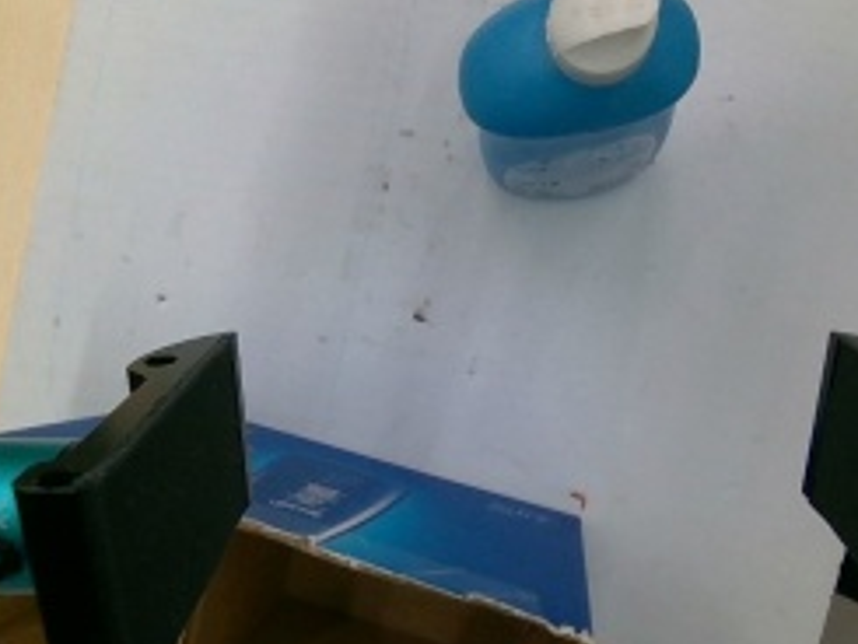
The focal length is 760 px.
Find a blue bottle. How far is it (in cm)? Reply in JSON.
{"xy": [579, 71], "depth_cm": 23.6}
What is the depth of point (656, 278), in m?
0.417
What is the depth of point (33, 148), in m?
0.467
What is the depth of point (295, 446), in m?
0.416
